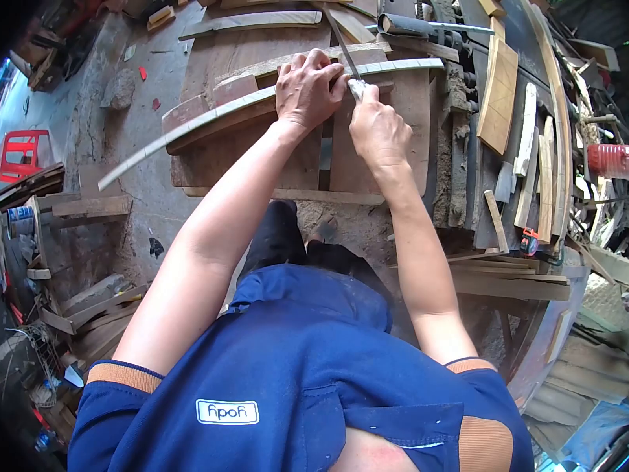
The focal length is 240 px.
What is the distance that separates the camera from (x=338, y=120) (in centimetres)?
37.2

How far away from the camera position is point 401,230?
28.6 centimetres

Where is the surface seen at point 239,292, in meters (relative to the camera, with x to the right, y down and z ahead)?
(-0.129, 0.096, 0.395)

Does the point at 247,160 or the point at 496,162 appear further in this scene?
the point at 496,162

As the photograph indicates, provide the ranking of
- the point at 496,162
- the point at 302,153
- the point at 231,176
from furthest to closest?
the point at 496,162
the point at 302,153
the point at 231,176

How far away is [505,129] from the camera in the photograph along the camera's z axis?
39.2 centimetres

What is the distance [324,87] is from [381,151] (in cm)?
12.1

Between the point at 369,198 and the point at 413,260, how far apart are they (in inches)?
6.30

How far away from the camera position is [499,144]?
39.5cm

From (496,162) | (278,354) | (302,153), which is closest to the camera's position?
(278,354)

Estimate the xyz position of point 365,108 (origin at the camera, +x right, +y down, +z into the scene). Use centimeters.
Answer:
(6.5, -16.8, 28.1)

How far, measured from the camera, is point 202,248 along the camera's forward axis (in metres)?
0.207

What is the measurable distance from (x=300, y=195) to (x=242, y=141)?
140 mm

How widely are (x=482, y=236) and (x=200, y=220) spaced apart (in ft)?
1.836

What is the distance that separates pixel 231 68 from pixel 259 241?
0.403 meters

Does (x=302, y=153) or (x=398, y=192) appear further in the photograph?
(x=302, y=153)

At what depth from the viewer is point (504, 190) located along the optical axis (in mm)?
423

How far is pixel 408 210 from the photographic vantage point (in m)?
0.274

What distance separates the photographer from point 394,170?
10.80 inches

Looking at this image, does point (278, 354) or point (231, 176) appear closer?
point (278, 354)

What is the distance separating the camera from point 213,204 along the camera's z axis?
0.737 feet

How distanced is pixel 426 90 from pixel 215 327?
0.482 metres

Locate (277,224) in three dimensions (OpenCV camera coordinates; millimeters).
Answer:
(-100, -30, 639)
